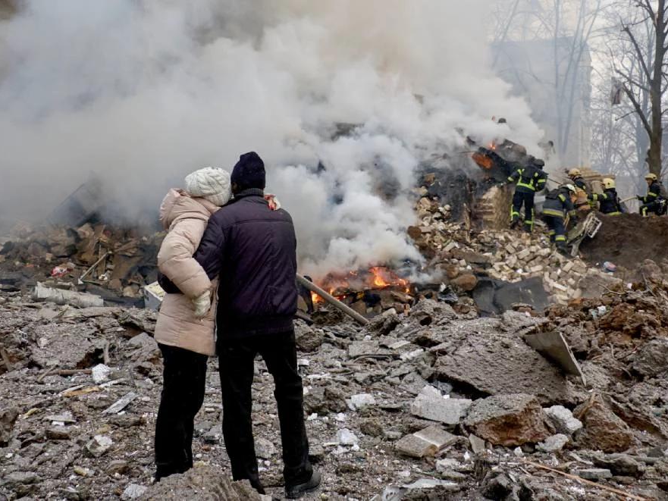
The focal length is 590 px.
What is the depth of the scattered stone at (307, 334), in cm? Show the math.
Opposite edges: (304, 321), (304, 352)
Physical span ≈ 27.1 cm
Apparent span = 352 − 321 = 31 px
Depth = focal length × physical span / apparent span = 590 × 27.1 / 31 = 515.8 cm
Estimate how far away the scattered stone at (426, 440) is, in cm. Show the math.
Opposite edges: (399, 453), (451, 433)
Physical span ≈ 30.0 cm
Apparent span = √((451 − 399)² + (453 − 433)²) = 56 px
Depth = focal length × physical span / apparent span = 590 × 30.0 / 56 = 316.1 cm
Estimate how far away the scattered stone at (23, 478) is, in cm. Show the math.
Opposite edges: (3, 479), (39, 476)
Physical span ≈ 17.3 cm
Apparent span = √((39 − 3)² + (479 − 476)²) = 36 px
Depth = focal length × physical span / apparent span = 590 × 17.3 / 36 = 283.5 cm
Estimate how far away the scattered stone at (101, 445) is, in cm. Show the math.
Opposite edges: (90, 454), (109, 436)
Physical span ≈ 13.8 cm
Apparent span = √((109 − 90)² + (454 − 436)²) = 26 px
Depth = focal length × physical span / apparent span = 590 × 13.8 / 26 = 313.2 cm
